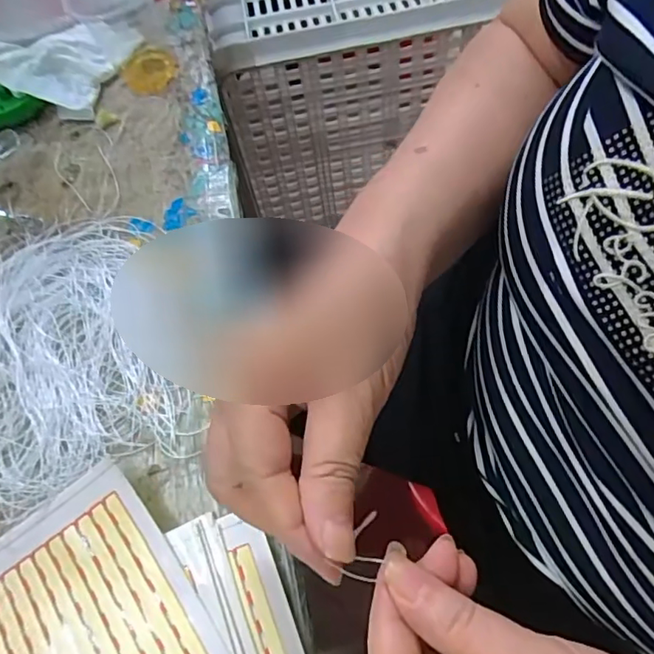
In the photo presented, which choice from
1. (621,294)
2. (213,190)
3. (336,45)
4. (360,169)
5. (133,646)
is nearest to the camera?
(621,294)

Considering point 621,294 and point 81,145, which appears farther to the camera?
point 81,145

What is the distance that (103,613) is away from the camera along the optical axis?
10.87 inches

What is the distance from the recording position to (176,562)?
282mm

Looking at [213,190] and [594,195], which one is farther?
[213,190]

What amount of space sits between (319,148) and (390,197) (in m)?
0.493

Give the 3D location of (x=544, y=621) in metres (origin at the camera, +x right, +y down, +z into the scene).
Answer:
(0.159, 0.216, 0.407)

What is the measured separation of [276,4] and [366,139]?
0.593ft

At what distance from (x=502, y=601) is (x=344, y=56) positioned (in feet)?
1.754

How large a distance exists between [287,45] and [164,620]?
20.73 inches

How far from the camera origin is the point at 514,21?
308 mm

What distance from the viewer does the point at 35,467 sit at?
0.318m

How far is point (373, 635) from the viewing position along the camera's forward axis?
0.191m

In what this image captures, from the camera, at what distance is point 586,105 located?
0.196 m

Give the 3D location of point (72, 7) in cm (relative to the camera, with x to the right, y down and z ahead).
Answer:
(-27.7, -34.8, 60.4)

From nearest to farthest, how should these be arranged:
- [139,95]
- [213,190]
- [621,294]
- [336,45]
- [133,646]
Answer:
[621,294] < [133,646] < [213,190] < [139,95] < [336,45]

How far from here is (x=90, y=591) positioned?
28.1 cm

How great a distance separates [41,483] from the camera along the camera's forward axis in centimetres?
31.2

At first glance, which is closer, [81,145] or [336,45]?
[81,145]

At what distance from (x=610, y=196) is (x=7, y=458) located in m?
0.334

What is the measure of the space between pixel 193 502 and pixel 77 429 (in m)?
0.083

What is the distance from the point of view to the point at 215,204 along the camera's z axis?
39.7 cm

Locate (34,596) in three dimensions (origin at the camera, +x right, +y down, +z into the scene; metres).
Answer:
(-0.149, 0.137, 0.282)
